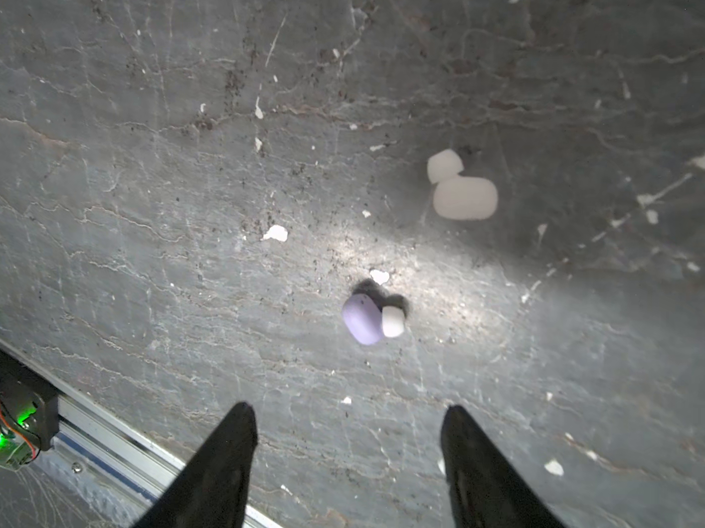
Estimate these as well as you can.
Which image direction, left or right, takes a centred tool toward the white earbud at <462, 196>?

Right.

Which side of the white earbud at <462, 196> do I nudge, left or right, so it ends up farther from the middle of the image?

Left.

